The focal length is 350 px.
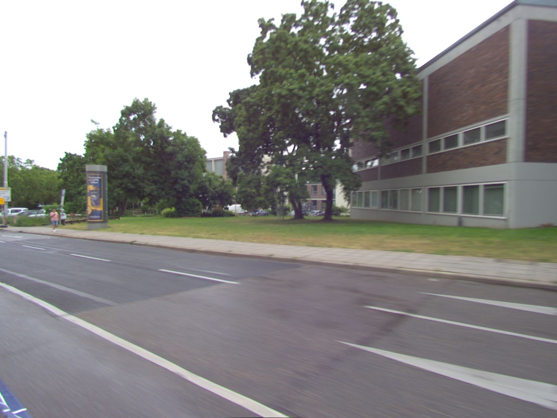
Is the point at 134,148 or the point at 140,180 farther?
the point at 134,148

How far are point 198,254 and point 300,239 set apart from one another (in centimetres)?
412

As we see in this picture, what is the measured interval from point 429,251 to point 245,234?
8.86 meters

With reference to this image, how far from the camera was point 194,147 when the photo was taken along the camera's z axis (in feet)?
134

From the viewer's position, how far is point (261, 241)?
14.7m

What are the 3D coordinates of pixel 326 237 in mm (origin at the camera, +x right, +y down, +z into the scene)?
(1939, 1105, 14228)

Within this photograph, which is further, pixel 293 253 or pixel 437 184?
pixel 437 184

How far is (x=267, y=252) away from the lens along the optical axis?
11478mm

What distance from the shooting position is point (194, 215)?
136ft

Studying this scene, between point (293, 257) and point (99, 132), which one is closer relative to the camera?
point (293, 257)

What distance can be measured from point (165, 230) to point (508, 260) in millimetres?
17597

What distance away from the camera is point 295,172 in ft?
67.8

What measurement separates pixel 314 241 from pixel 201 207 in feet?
101

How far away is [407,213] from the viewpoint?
25.1 metres

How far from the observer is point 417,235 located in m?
12.9

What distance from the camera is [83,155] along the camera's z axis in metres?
76.1

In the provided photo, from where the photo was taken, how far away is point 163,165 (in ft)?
130

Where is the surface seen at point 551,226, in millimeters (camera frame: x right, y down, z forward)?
(11275, 696, 14747)

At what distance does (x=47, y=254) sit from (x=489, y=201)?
19.7 meters

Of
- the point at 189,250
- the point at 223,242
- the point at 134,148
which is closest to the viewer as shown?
the point at 189,250

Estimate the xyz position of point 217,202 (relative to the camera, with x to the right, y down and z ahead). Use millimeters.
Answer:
(-8476, -855, 47744)

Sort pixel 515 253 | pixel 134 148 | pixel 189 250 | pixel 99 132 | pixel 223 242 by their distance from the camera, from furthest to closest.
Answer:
pixel 134 148
pixel 99 132
pixel 223 242
pixel 189 250
pixel 515 253

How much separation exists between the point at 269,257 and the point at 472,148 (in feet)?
44.5
